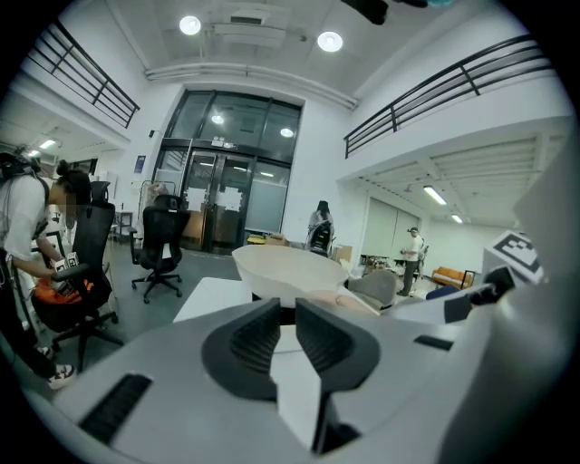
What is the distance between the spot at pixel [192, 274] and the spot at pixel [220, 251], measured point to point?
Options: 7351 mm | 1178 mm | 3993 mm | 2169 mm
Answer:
1178 mm
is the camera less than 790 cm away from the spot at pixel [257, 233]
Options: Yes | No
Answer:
Yes
